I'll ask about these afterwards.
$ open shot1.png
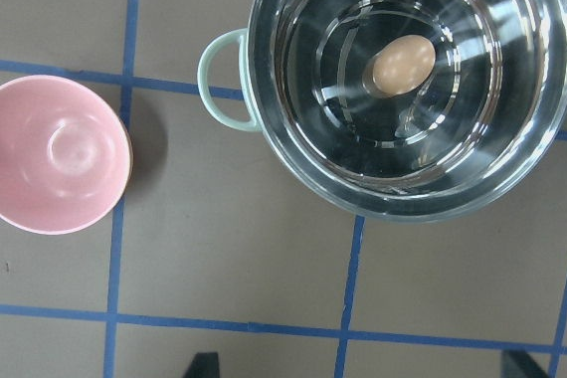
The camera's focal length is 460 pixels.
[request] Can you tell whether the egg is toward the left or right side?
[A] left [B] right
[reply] B
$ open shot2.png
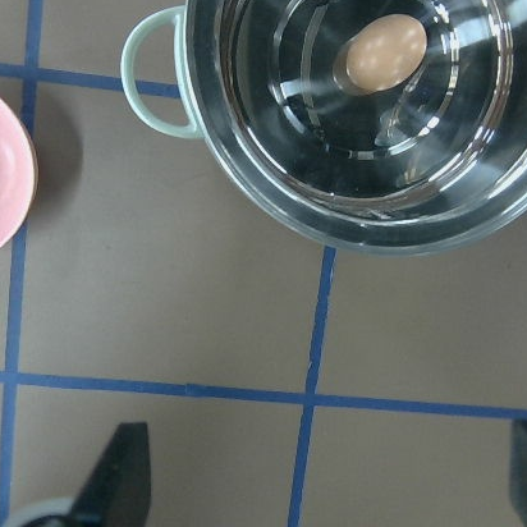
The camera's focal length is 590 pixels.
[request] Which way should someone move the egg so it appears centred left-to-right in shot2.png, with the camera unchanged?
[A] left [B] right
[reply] A
